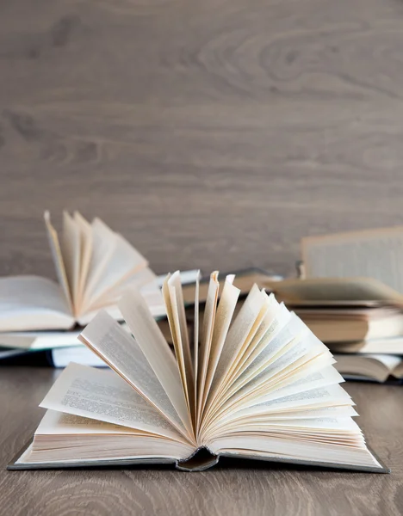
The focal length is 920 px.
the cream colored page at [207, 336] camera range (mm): 666
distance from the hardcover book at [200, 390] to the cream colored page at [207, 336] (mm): 39
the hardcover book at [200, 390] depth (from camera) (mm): 663
